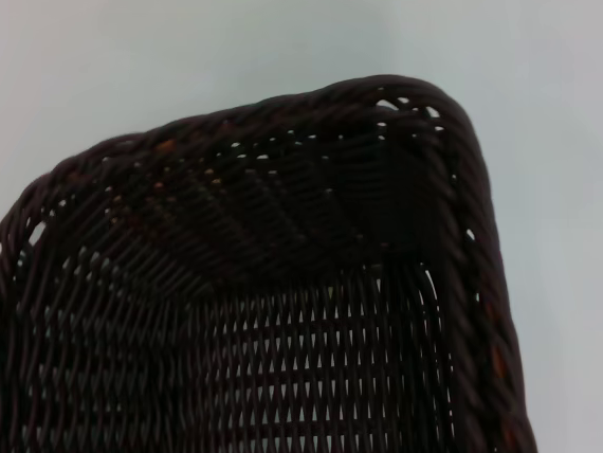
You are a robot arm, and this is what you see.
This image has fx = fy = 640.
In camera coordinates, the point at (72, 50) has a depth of 39.4 cm.
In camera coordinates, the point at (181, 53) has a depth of 40.4 cm.
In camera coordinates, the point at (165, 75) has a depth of 39.9 cm.
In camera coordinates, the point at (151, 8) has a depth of 40.8 cm.
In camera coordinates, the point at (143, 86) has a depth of 39.5 cm.
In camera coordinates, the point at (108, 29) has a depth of 40.1 cm.
